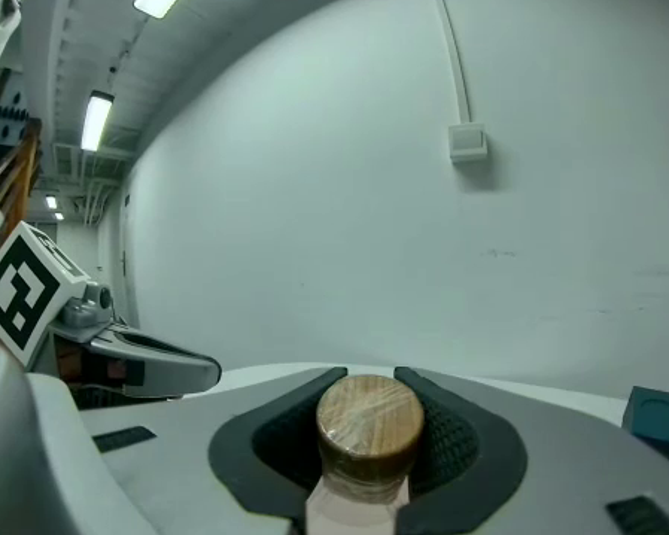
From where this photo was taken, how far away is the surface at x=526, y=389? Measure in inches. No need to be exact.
15 in
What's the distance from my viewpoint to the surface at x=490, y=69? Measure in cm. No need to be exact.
39 cm
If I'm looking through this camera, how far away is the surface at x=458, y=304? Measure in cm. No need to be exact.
49 cm
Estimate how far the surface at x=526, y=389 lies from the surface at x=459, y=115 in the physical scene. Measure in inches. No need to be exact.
28 in
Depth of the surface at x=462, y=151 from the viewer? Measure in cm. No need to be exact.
43 cm
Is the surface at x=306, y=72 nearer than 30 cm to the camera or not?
No
